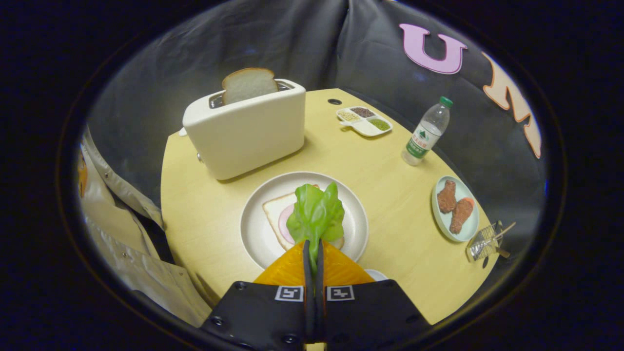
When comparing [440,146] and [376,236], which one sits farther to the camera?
[440,146]

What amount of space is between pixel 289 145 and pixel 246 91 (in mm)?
152

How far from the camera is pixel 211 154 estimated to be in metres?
0.21

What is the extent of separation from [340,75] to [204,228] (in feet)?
2.89

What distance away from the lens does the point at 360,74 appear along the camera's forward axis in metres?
0.56

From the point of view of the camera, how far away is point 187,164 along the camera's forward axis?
1.002 ft

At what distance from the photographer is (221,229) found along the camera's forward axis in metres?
0.23

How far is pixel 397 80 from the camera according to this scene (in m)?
0.45

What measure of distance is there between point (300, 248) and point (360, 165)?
28.2 cm

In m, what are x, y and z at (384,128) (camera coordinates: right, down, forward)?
(0.209, -0.186, 0.436)

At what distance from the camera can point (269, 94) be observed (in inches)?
8.12

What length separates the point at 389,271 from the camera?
0.724ft

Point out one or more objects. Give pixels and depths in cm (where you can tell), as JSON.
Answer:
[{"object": "bread", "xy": [274, 211], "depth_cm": 24.0}, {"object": "toaster", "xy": [248, 134], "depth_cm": 23.0}, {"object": "big round plate", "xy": [253, 234], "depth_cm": 22.7}, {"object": "yellow table", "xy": [204, 214], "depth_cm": 24.4}, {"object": "leafy greens", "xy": [316, 214]}]

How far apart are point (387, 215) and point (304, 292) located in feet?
0.89

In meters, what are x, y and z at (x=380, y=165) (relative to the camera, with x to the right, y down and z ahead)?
(0.153, -0.045, 0.365)

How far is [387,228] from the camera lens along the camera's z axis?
0.893 feet

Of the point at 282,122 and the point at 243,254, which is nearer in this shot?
the point at 243,254

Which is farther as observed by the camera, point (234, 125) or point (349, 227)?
point (349, 227)
